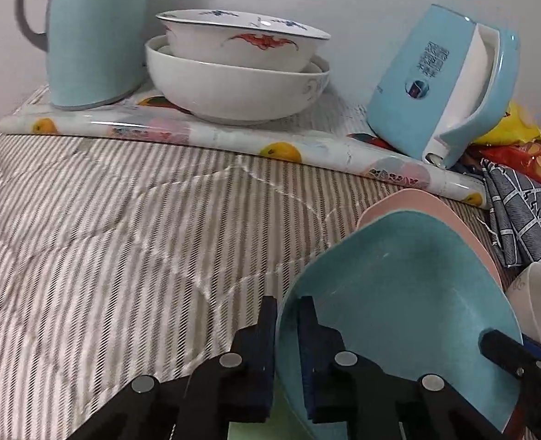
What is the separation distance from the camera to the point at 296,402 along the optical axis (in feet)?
0.326

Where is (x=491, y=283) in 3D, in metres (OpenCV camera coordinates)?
(0.143, 0.039, 0.139)

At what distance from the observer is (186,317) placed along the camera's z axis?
15.7 cm

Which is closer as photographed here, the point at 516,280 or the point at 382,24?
the point at 516,280

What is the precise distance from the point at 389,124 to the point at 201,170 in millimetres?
227

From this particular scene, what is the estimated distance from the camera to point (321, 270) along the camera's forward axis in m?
0.139

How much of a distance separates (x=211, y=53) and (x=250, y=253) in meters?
0.163

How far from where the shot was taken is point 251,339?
0.090 metres

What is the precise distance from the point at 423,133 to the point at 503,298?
214 millimetres

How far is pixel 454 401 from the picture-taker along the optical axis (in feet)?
0.174

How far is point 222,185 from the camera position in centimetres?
22.7

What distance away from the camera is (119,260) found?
0.169m

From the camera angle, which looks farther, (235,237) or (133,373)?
(235,237)

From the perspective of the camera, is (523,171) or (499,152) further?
(499,152)

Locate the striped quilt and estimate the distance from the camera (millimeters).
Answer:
(83, 244), 168 millimeters

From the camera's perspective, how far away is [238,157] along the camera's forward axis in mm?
253

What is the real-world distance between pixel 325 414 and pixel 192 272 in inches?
5.19

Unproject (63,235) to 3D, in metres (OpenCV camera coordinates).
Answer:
(-0.153, 0.009, 0.168)

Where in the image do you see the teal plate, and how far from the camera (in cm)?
(400,300), 15.3 cm
